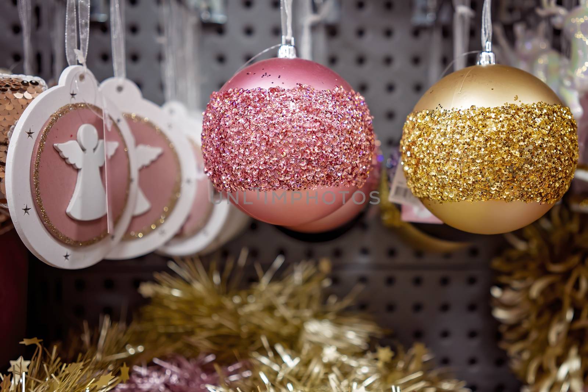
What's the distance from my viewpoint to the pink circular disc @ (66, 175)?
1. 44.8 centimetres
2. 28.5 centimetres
2. 28.5 centimetres
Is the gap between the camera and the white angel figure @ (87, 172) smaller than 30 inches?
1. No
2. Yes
2. Yes
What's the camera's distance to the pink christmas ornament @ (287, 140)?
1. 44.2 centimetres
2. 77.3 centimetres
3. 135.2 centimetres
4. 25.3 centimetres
4. 25.3 centimetres
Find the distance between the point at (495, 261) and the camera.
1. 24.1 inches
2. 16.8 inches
2. 16.8 inches
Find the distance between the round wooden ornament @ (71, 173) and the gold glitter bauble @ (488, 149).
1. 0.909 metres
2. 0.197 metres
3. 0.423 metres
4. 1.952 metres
2. 0.197 metres
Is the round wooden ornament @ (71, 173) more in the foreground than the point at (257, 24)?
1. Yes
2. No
1. Yes
